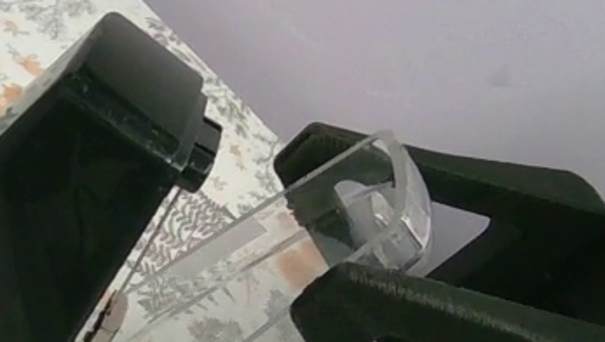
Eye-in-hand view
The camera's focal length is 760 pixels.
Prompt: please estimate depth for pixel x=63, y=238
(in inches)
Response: 5.4 inches.

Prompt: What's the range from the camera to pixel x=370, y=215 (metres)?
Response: 0.159 metres.

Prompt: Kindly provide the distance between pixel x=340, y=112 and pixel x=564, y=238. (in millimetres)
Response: 533 millimetres.

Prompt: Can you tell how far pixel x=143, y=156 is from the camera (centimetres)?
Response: 13.3 centimetres.

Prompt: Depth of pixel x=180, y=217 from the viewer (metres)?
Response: 0.491 metres.

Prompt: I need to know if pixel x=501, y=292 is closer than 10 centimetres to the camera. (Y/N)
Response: N.

